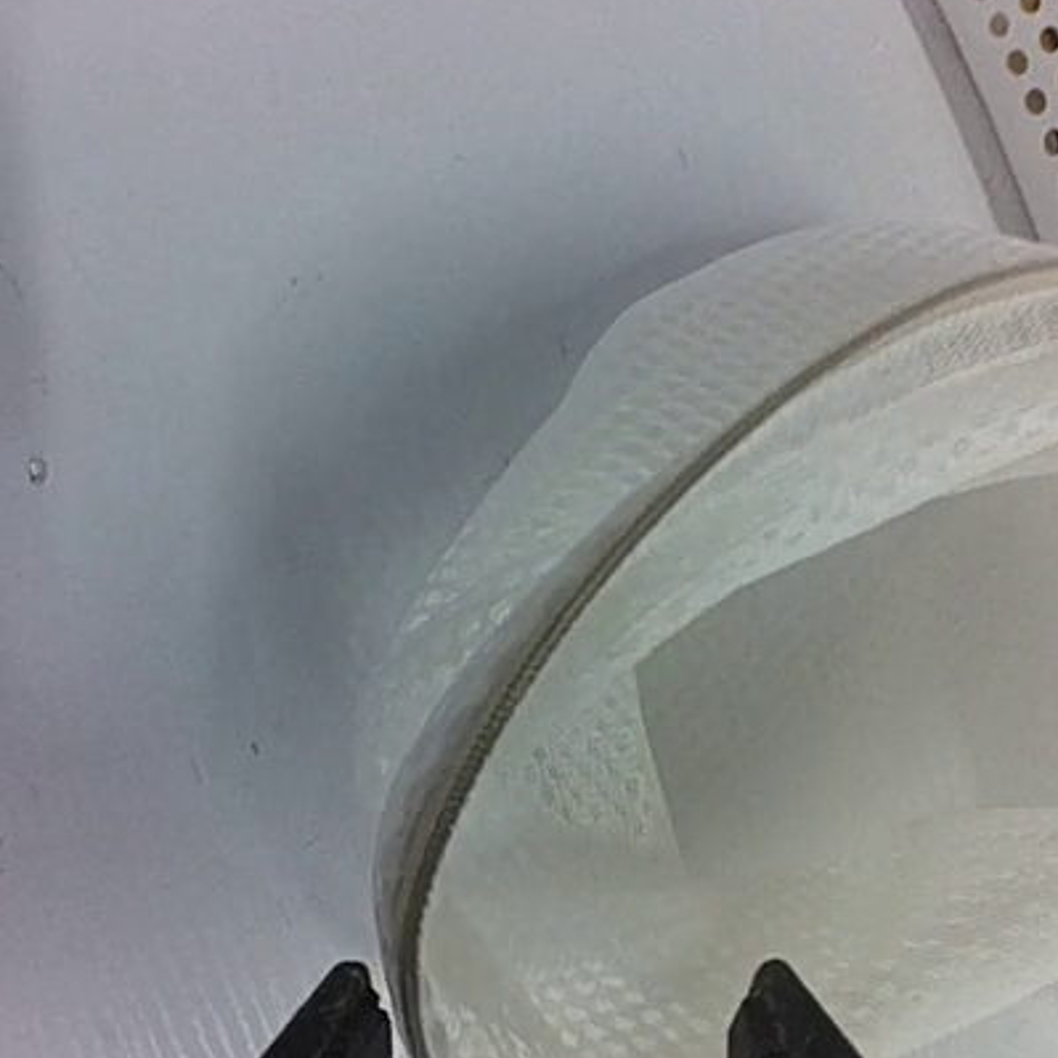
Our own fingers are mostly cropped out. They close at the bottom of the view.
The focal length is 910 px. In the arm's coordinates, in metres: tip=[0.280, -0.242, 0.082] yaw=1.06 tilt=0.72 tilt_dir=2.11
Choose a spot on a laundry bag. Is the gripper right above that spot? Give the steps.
Laundry bag: at (940, 608)
Going straight down, the gripper lands at: (405, 879)
Gap right in the picture ≈ 0.130 m
Gap up in the picture ≈ 0.054 m
Picture right, in the arm's axes = (cos(yaw), sin(yaw)) = (cos(1.06), sin(1.06)) = (0.489, 0.872)
Picture up, in the arm's axes = (-sin(yaw), cos(yaw)) = (-0.872, 0.489)
Move = gap right · picture right + gap up · picture up = 0.130 · (0.489, 0.872) + 0.054 · (-0.872, 0.489) = (0.016, 0.140) m
Target = tip + move = (0.280, -0.242) + (0.016, 0.140) = (0.296, -0.102) m
Distance to move = √(0.016² + 0.140²) = 0.141 m
Lined up (within 0.02 m)? 0.141 ≥ 0.02, so no
